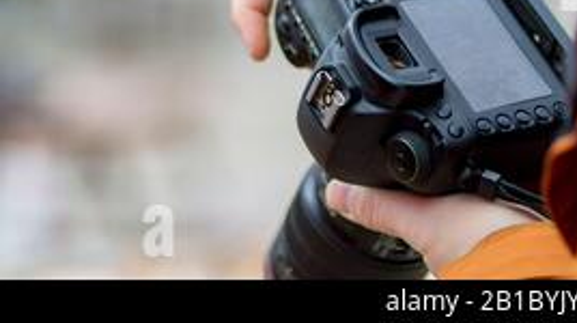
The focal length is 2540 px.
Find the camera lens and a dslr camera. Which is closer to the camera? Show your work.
Camera lens: pixel (334, 244), depth ~ 135.1 cm
Dslr camera: pixel (410, 91), depth ~ 117.0 cm
Depths: 117.0 < 135.1
Answer: dslr camera
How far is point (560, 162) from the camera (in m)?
1.022
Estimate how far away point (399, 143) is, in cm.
116.9
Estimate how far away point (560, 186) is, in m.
1.033
